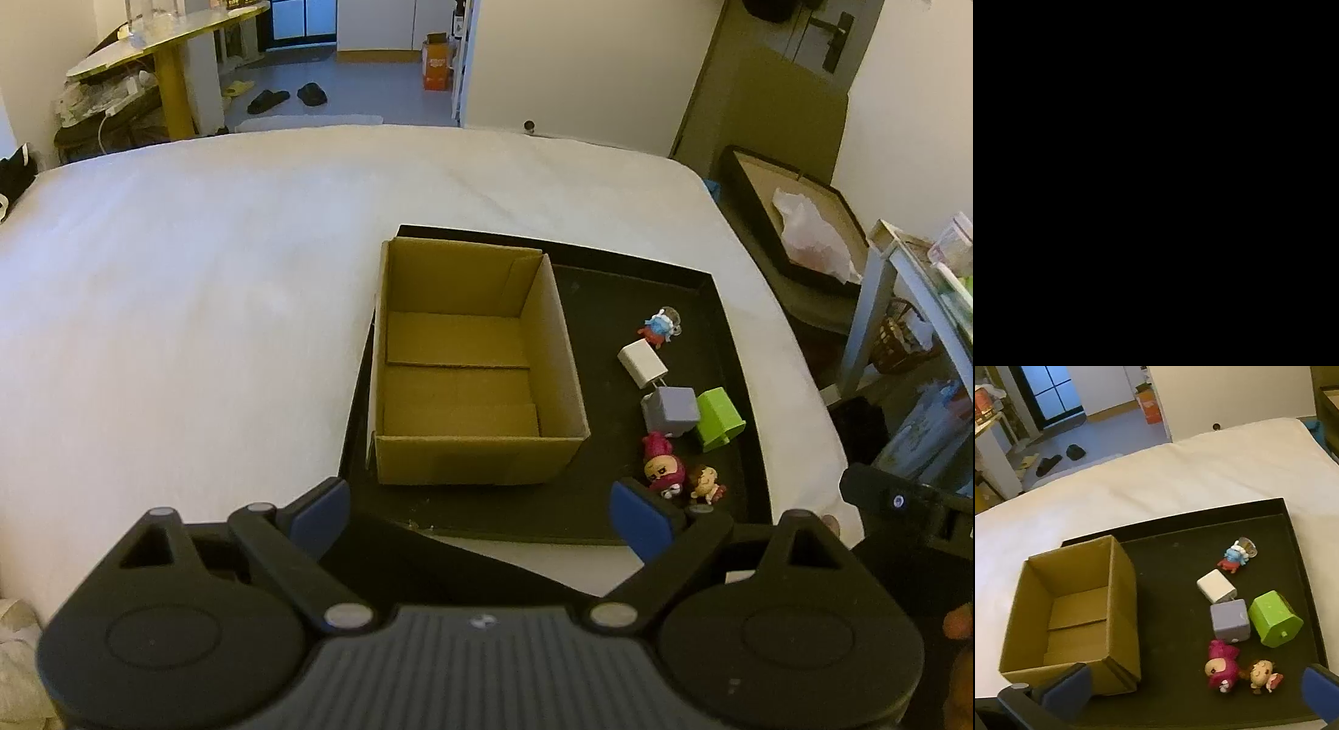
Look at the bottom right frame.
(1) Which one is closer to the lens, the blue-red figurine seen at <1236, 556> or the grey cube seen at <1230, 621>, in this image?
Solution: The grey cube.
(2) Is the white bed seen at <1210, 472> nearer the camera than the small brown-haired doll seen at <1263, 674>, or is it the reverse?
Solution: The small brown-haired doll.
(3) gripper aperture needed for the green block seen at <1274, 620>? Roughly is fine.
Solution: 5 centimeters.
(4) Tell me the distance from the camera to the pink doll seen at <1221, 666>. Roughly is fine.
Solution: 36 centimeters.
